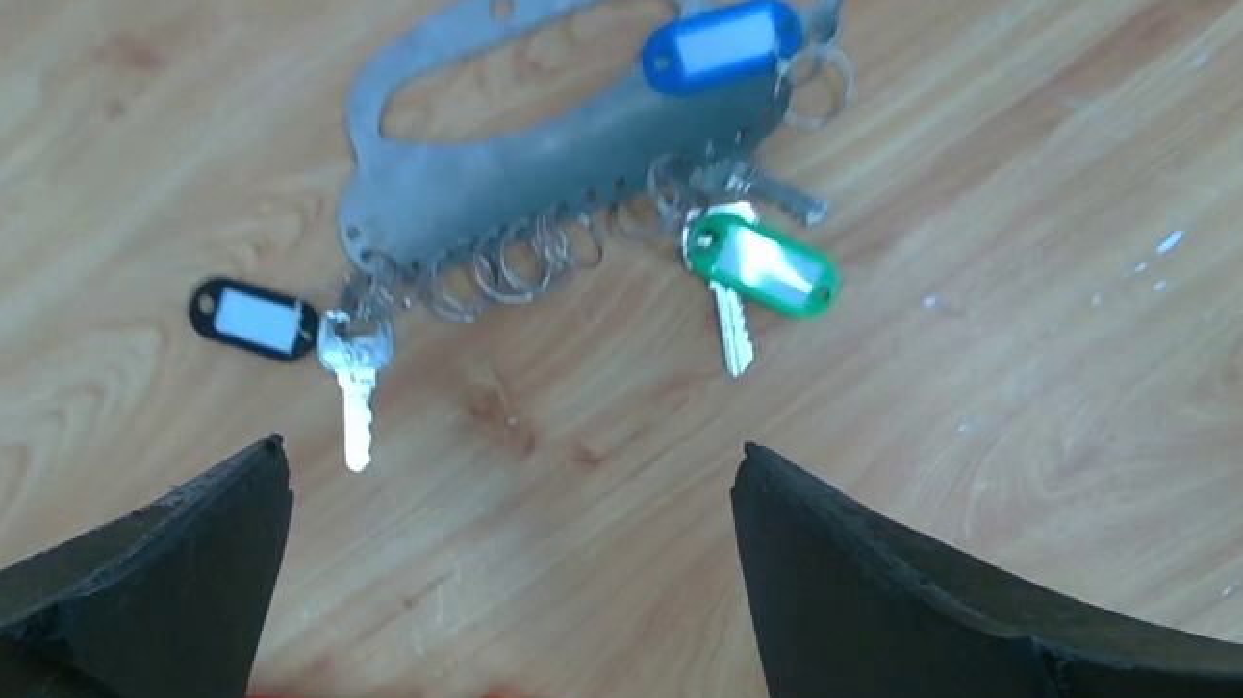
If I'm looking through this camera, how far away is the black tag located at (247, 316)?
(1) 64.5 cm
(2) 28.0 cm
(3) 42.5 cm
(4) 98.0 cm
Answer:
(2) 28.0 cm
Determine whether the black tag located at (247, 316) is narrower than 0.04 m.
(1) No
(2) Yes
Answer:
(2) Yes
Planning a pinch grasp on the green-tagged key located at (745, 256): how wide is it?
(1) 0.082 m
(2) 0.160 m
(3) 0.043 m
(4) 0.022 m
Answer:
(4) 0.022 m
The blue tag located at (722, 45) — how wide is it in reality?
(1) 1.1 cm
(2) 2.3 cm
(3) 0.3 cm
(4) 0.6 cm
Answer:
(2) 2.3 cm
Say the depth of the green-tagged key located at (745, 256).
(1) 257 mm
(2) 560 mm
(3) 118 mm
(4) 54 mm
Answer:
(1) 257 mm
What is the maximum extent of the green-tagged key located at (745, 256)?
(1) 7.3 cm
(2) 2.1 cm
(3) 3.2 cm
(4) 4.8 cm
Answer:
(4) 4.8 cm
